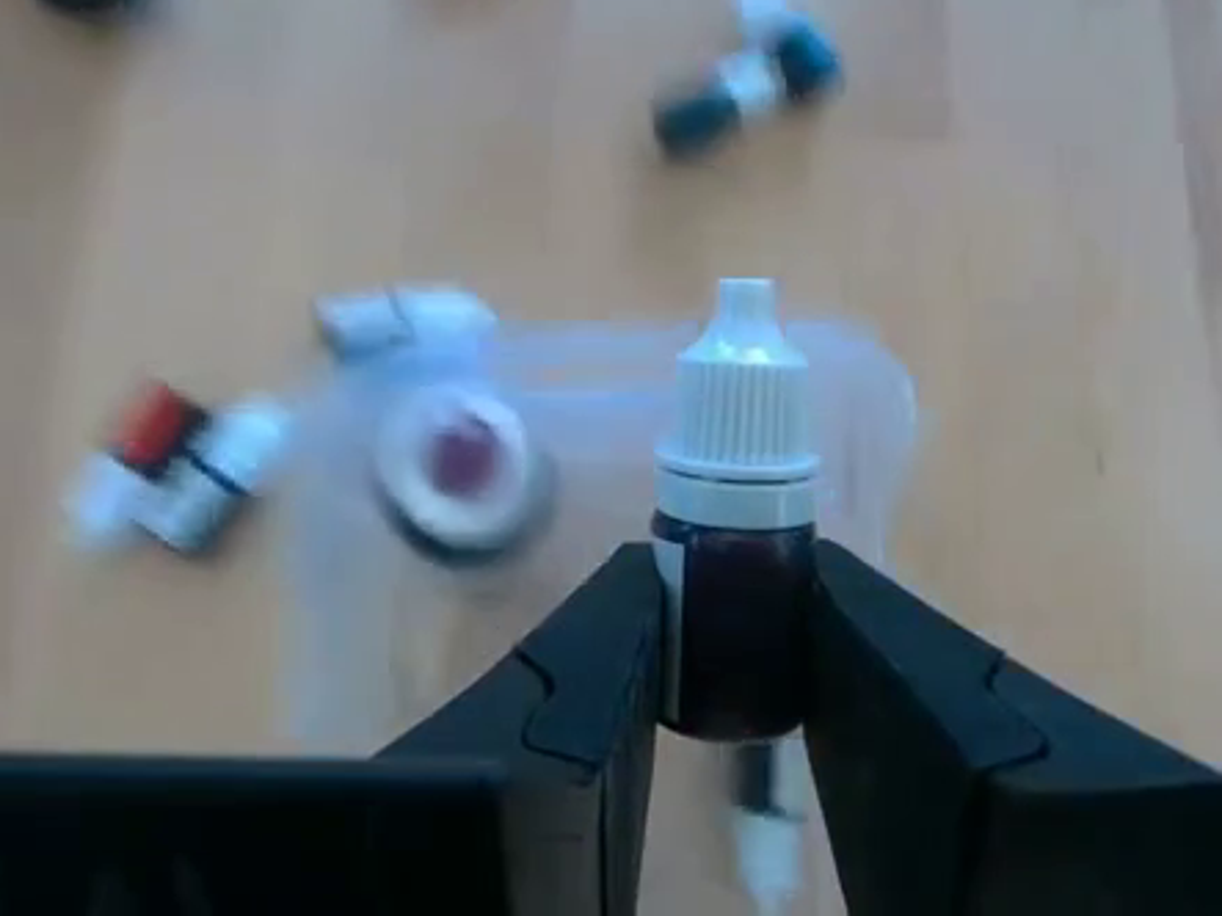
Grasp planning: width of the white cap @ (735, 451)? Answer in centimetres. -> 1.4 cm or so.
Is the breadth of the dark white-capped dropper bottle smaller than 3 cm? Yes or no? -> yes
Roughly how long would you say the dark white-capped dropper bottle is? Answer in centimetres. -> Somewhere around 5.1 cm.
